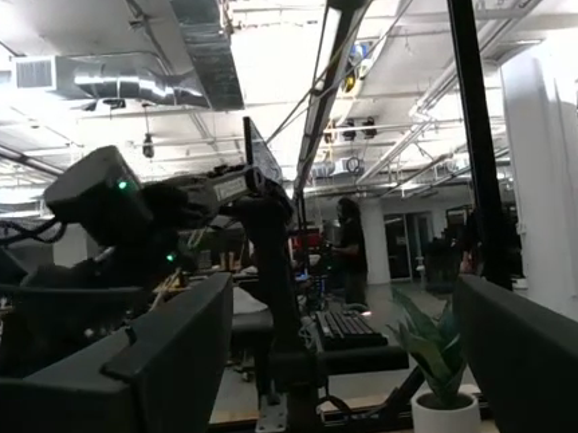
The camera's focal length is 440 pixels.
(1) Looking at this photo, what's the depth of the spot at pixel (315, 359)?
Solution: Around 2.4 feet
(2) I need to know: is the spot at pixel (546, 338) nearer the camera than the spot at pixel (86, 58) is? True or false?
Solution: True
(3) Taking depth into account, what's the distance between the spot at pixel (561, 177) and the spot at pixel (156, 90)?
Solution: Around 11.2 feet
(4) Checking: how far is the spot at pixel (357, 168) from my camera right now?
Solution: Around 18.0 feet
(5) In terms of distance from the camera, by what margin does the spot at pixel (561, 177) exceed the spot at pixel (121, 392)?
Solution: Around 11.2 feet
